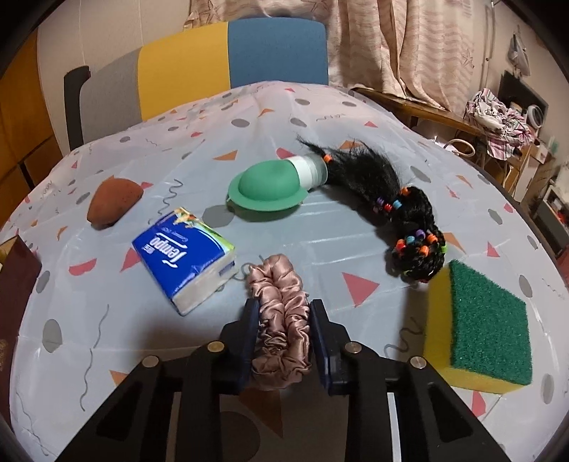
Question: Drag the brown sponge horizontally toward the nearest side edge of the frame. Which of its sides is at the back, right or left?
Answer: right

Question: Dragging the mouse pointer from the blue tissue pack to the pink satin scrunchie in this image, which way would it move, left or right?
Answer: right

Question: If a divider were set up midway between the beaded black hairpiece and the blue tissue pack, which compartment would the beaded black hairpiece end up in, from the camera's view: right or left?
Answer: right

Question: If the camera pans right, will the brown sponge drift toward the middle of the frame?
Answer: no

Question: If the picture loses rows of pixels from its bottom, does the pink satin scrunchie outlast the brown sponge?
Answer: no

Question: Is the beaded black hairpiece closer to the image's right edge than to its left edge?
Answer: yes

